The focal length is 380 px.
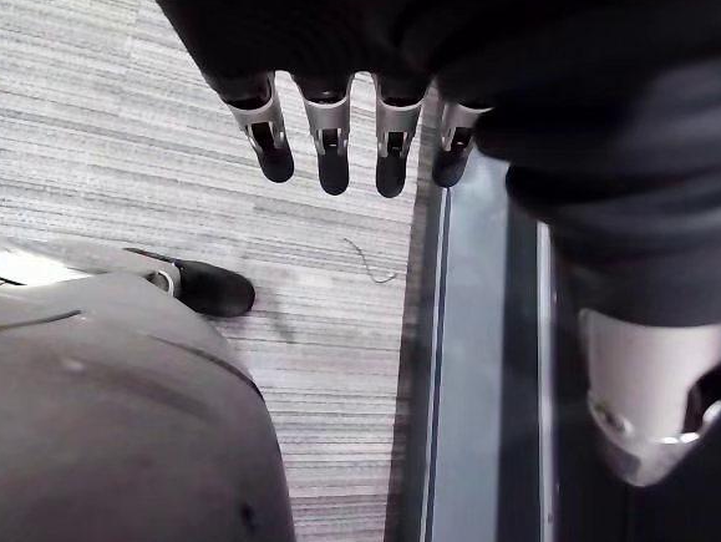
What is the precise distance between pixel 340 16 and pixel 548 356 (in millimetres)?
538

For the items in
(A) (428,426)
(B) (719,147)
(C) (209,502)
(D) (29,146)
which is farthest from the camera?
(D) (29,146)

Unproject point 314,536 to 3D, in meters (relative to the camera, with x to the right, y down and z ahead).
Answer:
(-0.065, 0.380, 0.540)

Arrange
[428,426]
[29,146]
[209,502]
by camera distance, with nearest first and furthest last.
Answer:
[209,502] → [428,426] → [29,146]

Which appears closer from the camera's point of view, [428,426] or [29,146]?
[428,426]

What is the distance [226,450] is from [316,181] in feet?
1.808

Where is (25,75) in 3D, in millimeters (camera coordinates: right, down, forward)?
(-452, -264, 534)

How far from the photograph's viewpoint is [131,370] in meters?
0.104

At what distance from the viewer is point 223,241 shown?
566 millimetres

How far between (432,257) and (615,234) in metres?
0.457

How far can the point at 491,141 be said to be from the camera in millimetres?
74

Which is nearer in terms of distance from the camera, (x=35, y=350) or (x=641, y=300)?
(x=641, y=300)

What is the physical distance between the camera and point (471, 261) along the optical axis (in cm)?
51.4

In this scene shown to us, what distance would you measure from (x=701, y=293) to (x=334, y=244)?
1.825 ft

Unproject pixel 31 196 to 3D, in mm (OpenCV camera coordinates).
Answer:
(-428, -97, 516)

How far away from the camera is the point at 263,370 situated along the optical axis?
1.823 ft

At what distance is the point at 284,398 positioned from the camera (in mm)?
557

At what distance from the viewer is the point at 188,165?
1.866ft

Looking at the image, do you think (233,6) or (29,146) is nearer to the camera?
(233,6)

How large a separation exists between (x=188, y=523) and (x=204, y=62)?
0.320 ft

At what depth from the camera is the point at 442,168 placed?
161 mm

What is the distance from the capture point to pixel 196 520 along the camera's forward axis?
0.078 m

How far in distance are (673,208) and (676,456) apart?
60 millimetres
